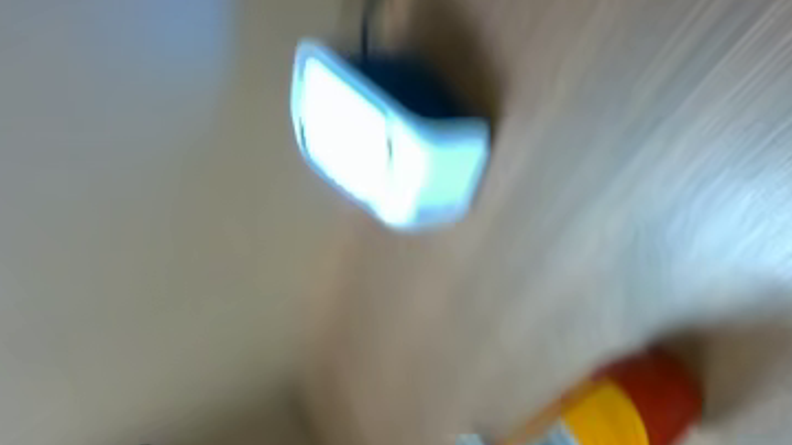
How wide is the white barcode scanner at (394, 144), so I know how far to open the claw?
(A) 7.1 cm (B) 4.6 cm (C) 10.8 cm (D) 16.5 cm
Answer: (C) 10.8 cm
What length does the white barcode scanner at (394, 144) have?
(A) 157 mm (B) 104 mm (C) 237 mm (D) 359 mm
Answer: (A) 157 mm
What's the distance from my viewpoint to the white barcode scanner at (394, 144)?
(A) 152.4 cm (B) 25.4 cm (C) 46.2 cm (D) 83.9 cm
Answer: (C) 46.2 cm
